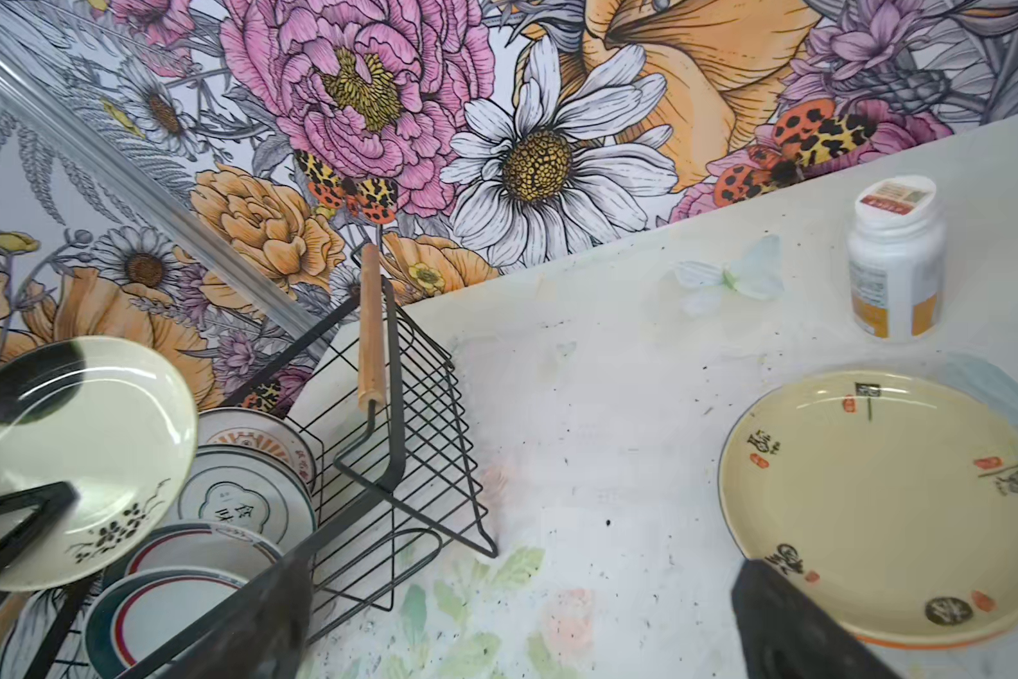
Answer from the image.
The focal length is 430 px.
Please estimate how far the cream plate at (242, 427) lies from the small white pill bottle at (897, 240). 26.4 inches
